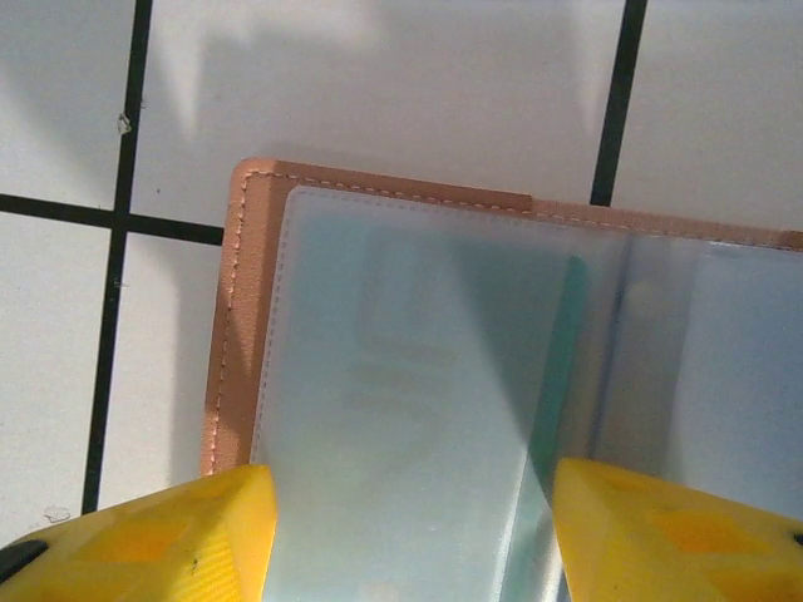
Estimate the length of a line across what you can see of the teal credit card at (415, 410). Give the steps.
Actual size ≈ 5.5 cm
Edge pixels: (262, 390), (556, 430)
Apparent size = √((556 - 262)² + (430 - 390)²) = 297 px
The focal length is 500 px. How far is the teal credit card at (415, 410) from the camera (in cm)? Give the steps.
Distance = focal length · actual size / apparent size = 500 · 5.5 / 297 = 9.3 cm
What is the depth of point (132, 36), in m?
0.106
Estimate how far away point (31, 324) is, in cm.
11.3
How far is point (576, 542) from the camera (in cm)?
8.2
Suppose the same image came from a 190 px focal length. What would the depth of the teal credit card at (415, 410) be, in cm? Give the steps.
Distance = focal length · actual size / apparent size = 190 · 5.5 / 297 = 3.5 cm
